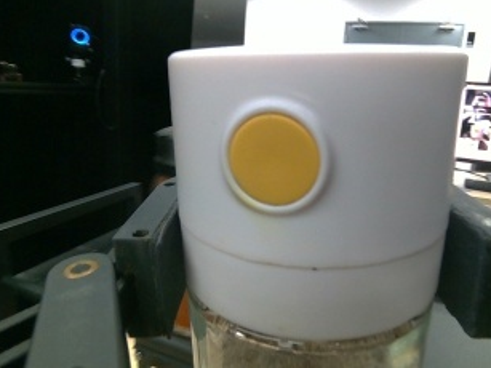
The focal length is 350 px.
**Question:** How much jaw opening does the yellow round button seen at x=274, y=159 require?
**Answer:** 0.016 meters

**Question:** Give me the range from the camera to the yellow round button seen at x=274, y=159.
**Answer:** 0.059 meters

